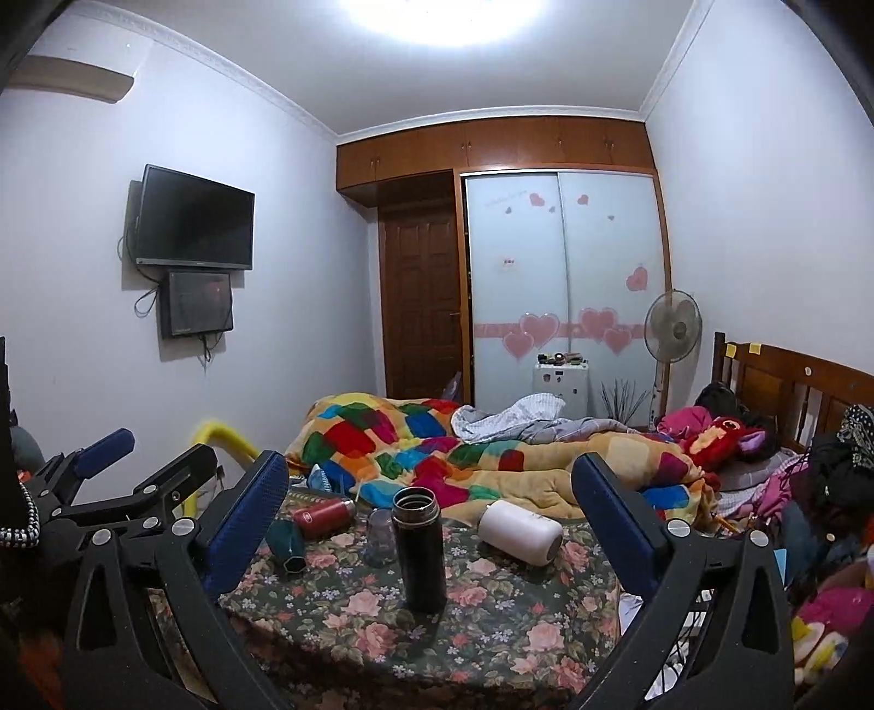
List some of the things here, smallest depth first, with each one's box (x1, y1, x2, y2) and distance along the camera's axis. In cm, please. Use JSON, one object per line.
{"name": "black thermos bottle", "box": [392, 487, 446, 613], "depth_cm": 37.0}
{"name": "white bottle", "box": [478, 500, 563, 566], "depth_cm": 46.0}
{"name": "clear glass cup", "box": [362, 509, 397, 567], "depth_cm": 52.4}
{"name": "red tumbler", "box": [292, 499, 356, 540], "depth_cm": 58.4}
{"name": "colorful patchwork blanket", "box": [286, 393, 715, 528], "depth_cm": 109.4}
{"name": "black wall-mounted television", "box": [131, 164, 255, 270], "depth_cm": 111.2}
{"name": "electric fan", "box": [645, 289, 702, 364], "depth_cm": 153.0}
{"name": "wooden door", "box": [605, 120, 654, 168], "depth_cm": 181.0}
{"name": "wooden door", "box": [558, 116, 611, 164], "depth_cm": 191.3}
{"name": "wooden door", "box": [515, 116, 562, 165], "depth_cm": 201.0}
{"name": "wooden door", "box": [465, 118, 518, 167], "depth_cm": 211.3}
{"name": "wooden door", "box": [415, 122, 467, 172], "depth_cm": 222.2}
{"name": "wooden door", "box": [373, 131, 422, 180], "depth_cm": 233.2}
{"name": "wooden door", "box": [336, 139, 376, 190], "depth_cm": 242.9}
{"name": "wooden door", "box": [380, 203, 462, 399], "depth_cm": 310.9}

